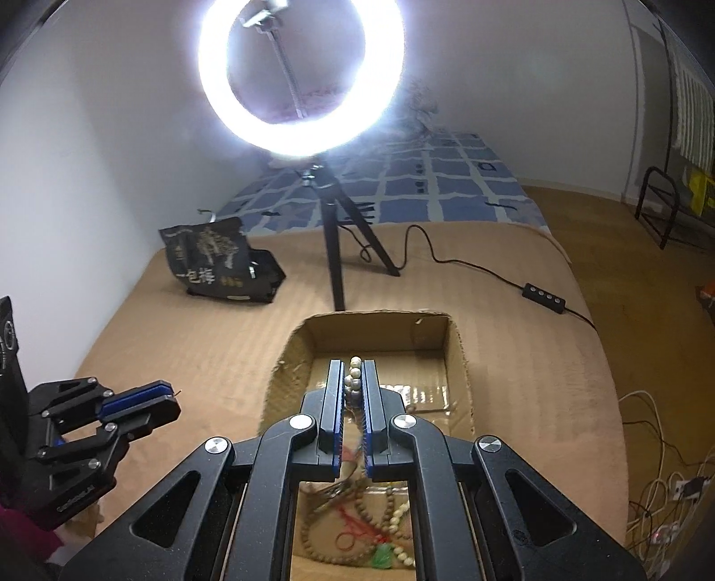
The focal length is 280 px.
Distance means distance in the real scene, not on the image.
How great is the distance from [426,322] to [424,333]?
1.6 cm

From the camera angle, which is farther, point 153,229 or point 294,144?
point 153,229

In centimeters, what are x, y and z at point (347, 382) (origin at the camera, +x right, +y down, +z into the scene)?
(-0.2, 3.7, 11.5)

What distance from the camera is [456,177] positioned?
0.710 metres

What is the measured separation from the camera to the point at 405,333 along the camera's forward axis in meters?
0.294

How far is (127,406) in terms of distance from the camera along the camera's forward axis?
11.3 centimetres

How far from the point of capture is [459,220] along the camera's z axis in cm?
52.6

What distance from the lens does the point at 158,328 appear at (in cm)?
43.7

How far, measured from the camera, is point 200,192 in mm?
799

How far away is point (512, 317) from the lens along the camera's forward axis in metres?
0.320

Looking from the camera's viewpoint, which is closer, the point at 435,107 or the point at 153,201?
the point at 153,201

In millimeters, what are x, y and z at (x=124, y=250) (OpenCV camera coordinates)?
(-608, -124, 545)

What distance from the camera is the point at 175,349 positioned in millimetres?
390

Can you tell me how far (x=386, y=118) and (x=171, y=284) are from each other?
89.5cm

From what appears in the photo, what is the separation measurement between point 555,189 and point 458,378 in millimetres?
1692

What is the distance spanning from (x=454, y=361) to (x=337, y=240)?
0.206m

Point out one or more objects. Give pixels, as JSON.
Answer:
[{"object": "cream pearl bead strand", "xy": [354, 380]}]

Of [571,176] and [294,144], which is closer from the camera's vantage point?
[294,144]
